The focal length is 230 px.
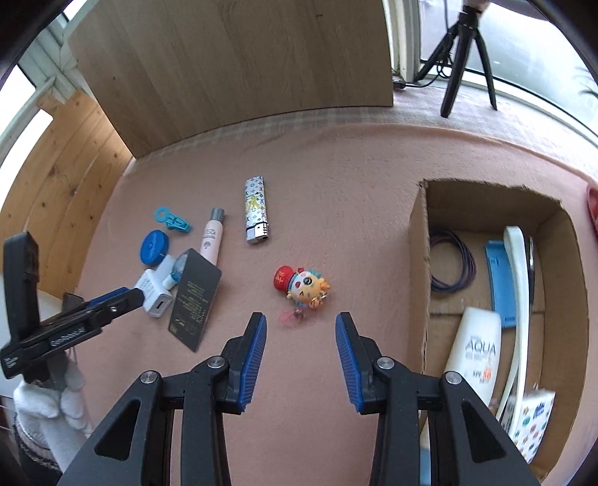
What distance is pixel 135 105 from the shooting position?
11.33 inches

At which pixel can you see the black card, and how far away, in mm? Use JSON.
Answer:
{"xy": [194, 298], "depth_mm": 215}

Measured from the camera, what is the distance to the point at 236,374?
0.07 metres

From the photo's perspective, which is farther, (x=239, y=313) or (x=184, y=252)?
(x=184, y=252)

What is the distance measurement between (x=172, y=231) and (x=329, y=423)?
286 mm

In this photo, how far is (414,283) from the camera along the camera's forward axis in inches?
6.63

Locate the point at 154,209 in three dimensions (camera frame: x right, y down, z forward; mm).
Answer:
(-230, -78, 306)

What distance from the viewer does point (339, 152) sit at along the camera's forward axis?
0.25 meters

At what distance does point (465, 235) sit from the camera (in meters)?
0.17

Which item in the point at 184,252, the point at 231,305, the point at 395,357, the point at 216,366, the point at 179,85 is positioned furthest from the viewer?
the point at 179,85

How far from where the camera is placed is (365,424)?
0.15 metres

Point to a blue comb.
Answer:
(499, 277)

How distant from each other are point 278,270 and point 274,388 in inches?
4.16

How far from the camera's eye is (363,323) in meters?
0.18

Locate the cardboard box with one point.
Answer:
(419,262)

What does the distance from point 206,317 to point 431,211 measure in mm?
229

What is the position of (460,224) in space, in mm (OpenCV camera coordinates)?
(145, -32, 171)

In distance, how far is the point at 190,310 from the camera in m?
0.21

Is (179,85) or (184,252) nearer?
(184,252)

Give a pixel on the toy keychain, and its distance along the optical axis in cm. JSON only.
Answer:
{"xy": [301, 286], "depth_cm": 18.5}

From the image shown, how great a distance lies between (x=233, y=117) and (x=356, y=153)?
228 millimetres

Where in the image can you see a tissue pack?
(535, 422)

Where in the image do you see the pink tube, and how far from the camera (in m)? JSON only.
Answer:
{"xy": [212, 239], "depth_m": 0.228}
